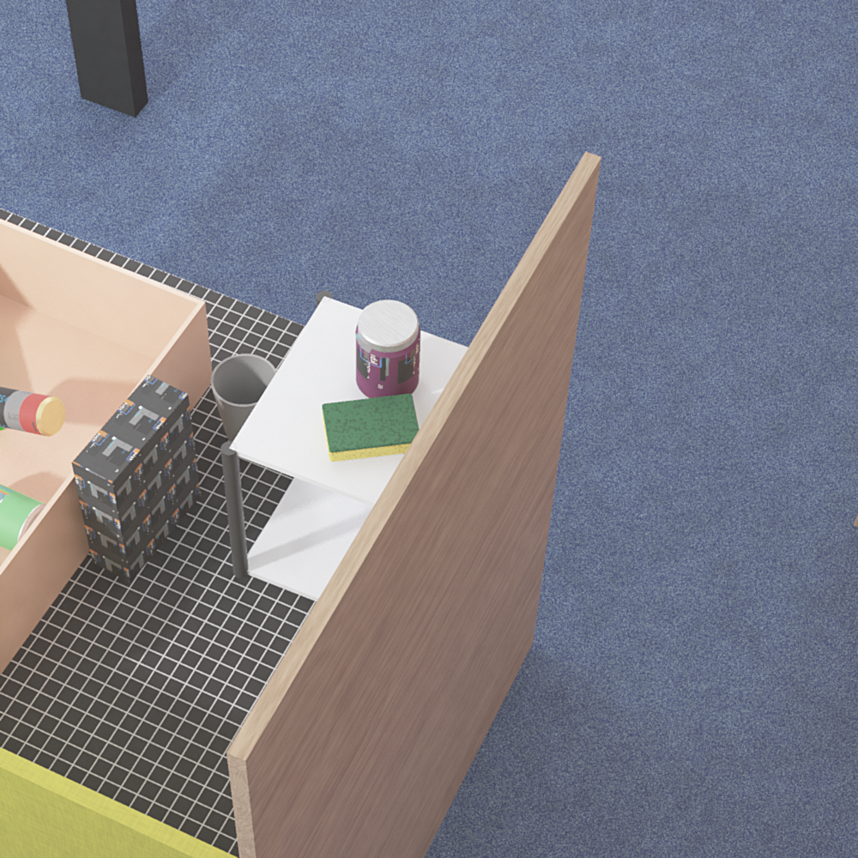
the jar @ (x=387, y=349) depth value	2.23 m
far object the cup @ (x=239, y=389) vs the sponge @ (x=369, y=426)	the cup
the box @ (x=137, y=478) z distance from camera	2.35 m
viewer distance to the surface at (x=89, y=289)	2.63 m
the jar @ (x=387, y=349)–the surface at (x=788, y=2) distance	2.23 m
